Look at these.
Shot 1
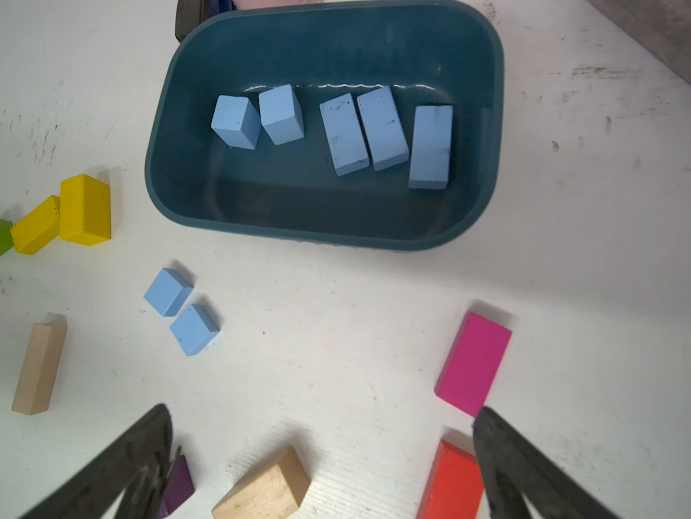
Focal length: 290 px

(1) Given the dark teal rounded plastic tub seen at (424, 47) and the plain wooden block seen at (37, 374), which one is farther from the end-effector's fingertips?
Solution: The plain wooden block
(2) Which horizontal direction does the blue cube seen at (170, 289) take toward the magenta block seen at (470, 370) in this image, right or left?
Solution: Right
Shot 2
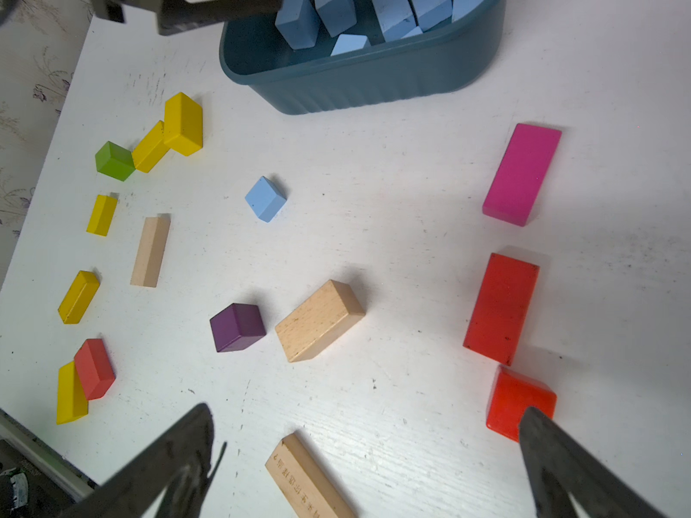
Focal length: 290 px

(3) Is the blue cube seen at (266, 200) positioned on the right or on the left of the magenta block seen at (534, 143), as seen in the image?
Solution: Left
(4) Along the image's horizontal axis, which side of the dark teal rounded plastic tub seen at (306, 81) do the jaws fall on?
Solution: Right
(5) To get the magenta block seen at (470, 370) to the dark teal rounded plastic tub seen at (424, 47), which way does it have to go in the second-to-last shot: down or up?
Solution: Up
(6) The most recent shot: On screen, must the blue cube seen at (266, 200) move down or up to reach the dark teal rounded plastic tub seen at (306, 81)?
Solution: Up
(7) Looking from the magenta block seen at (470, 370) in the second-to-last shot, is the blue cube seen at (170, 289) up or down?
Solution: Up
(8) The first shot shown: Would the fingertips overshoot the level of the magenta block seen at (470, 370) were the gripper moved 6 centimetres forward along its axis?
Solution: No
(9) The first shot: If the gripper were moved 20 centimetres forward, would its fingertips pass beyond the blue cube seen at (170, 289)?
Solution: Yes
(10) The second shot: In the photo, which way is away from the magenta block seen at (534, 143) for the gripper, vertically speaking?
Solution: Down
